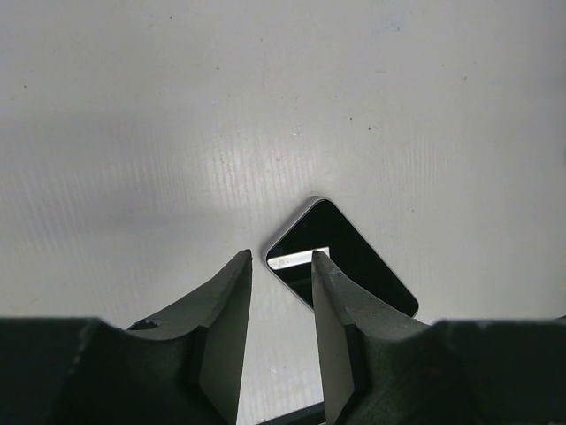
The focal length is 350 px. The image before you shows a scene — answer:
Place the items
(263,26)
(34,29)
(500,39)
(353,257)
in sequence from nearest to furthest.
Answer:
1. (34,29)
2. (263,26)
3. (353,257)
4. (500,39)

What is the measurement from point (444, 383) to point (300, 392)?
0.930 ft

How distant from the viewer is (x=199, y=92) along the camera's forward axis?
0.230 m

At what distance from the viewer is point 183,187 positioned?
235 millimetres

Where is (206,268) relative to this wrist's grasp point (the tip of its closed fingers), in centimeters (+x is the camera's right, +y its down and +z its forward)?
(-5.4, 1.9, 9.7)

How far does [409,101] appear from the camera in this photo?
0.924ft

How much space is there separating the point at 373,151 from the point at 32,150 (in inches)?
9.19

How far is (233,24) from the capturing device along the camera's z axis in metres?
0.231

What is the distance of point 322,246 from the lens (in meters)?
0.267

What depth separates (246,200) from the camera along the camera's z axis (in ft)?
0.819

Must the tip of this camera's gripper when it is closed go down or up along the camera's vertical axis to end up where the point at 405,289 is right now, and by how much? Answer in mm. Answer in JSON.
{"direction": "down", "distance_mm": 45}

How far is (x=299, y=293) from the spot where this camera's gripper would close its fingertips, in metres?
0.125

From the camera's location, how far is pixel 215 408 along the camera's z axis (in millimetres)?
73

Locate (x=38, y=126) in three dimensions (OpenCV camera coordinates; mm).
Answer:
(-147, -55, 204)

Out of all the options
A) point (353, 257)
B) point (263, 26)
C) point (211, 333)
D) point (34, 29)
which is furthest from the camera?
point (353, 257)

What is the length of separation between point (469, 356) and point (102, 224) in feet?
0.765

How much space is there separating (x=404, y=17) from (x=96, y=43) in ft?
0.734

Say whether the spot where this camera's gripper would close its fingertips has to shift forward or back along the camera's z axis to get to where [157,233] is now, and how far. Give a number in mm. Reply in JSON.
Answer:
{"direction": "forward", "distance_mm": 84}

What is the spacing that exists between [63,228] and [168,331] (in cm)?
18.9

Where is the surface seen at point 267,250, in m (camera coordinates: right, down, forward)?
(-0.013, 0.024, 0.258)

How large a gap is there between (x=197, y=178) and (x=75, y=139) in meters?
0.077

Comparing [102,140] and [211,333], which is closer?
[211,333]

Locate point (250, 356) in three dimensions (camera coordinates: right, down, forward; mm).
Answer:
(-27, 106, 266)

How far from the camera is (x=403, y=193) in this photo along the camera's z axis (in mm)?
291

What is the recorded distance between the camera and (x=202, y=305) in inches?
3.45

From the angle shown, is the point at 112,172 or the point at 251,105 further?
the point at 251,105

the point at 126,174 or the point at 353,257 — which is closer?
the point at 126,174
